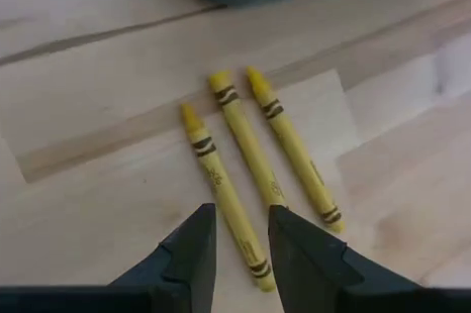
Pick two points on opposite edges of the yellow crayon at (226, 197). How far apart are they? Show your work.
Actual size ≈ 9.3 cm
Edges: (183, 104), (270, 290)
Apparent size = √((270 − 183)² + (290 − 104)²) = 205 px
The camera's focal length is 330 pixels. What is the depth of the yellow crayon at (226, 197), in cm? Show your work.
Depth = focal length × actual size / apparent size = 330 × 9.3 / 205 = 15.0 cm
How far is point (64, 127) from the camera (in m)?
0.12
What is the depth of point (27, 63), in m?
0.12
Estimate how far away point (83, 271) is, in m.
0.13
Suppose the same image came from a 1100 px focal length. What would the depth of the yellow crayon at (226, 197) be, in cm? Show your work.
Depth = focal length × actual size / apparent size = 1100 × 9.3 / 205 = 49.9 cm
